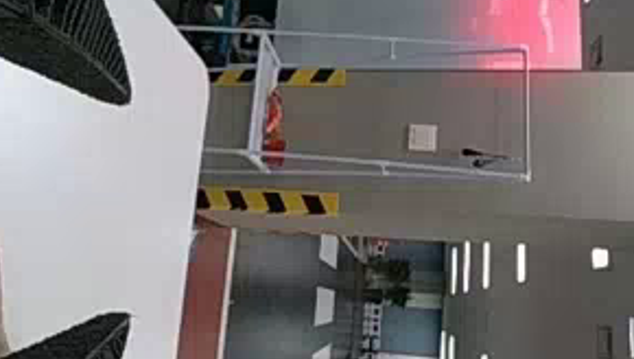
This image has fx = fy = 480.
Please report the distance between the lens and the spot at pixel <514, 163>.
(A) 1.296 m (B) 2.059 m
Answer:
B
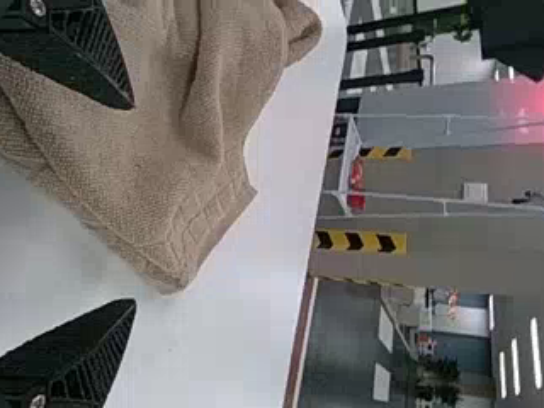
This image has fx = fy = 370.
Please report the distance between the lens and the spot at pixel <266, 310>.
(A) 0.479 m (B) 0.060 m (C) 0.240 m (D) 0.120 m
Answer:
A
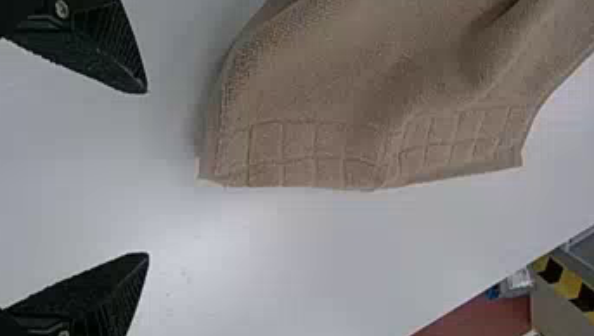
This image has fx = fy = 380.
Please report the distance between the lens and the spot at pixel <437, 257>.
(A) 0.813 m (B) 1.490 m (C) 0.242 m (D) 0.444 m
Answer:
D
